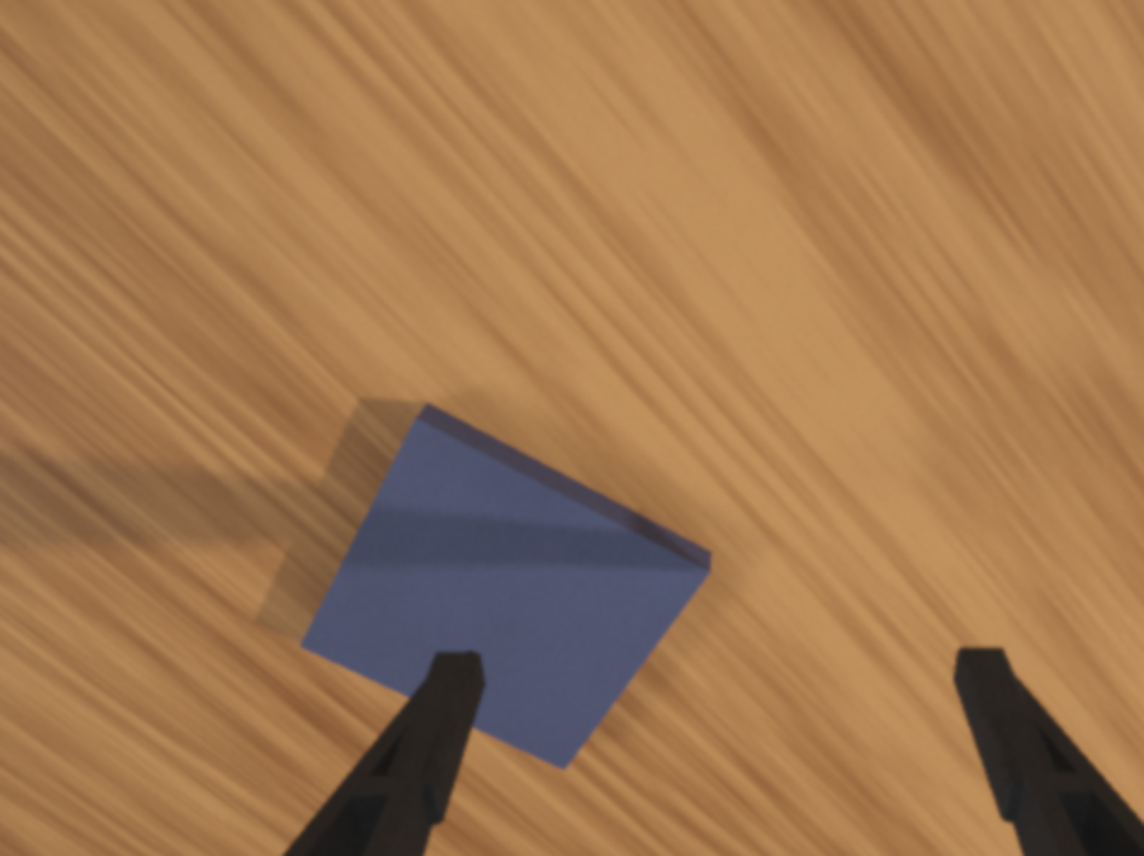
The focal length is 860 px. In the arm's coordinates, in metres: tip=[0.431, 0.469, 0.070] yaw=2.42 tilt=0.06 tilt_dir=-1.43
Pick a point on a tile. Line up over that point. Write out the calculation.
Tile: pixel (504, 586)
Where the gripper would land: (722, 543)
Error right in the image ~ -0.043 m
Error up in the image ~ -0.006 m
Image right, in the arm's axes = (cos(yaw), sin(yaw)) = (cos(2.42), sin(2.42)) = (-0.751, 0.661)
Image up, in the arm's axes = (-sin(yaw), cos(yaw)) = (-0.661, -0.751)
Move = error right * image right + error up * image up = -0.043 * (-0.751, 0.661) + (-0.006) * (-0.661, -0.751) = (0.036, -0.024) m
Target = tip + move = (0.431, 0.469) + (0.036, -0.024) = (0.467, 0.445) m
Distance to move = sqrt(0.036**2 + (-0.024)**2) = 0.043 m
Lined up before the move (within 0.02 m)? 0.043 >= 0.02, so no
